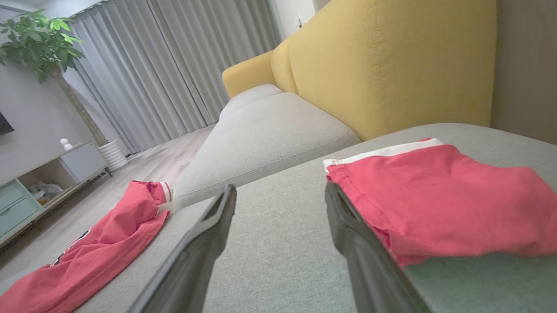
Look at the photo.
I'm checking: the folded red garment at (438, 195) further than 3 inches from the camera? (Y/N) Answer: Y.
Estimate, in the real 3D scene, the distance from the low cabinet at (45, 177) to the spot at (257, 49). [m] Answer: About 2.978 metres.
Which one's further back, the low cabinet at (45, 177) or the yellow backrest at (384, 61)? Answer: The low cabinet.
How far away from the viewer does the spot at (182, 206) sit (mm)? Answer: About 598 millimetres.
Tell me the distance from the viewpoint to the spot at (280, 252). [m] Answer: About 0.227 metres.
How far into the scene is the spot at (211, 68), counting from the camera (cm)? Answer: About 334.4 centimetres.
